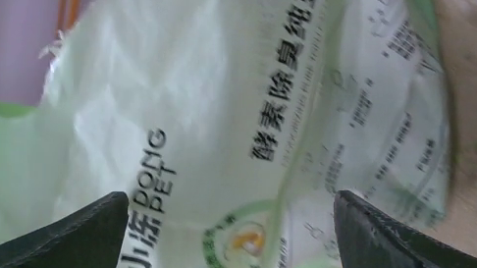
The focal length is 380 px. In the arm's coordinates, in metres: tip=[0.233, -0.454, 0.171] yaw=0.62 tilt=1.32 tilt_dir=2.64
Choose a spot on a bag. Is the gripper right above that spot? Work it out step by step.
Bag: at (251, 73)
Going straight down, the gripper lands at: (407, 206)
Error right in the image ~ 0.014 m (as if seen from straight overhead; perspective puts the point's pixel left of the landing spot)
Error up in the image ~ 0.048 m
Image right, in the arm's axes = (cos(yaw), sin(yaw)) = (cos(0.62), sin(0.62)) = (0.814, 0.581)
Image up, in the arm's axes = (-sin(yaw), cos(yaw)) = (-0.581, 0.814)
Move = error right * image right + error up * image up = 0.014 * (0.814, 0.581) + 0.048 * (-0.581, 0.814) = (-0.016, 0.047) m
New position = tip + move = (0.233, -0.454) + (-0.016, 0.047) = (0.217, -0.407) m
Distance to move = sqrt((-0.016)**2 + 0.047**2) = 0.050 m
Lined up (within 0.02 m)? 0.050 >= 0.02, so no
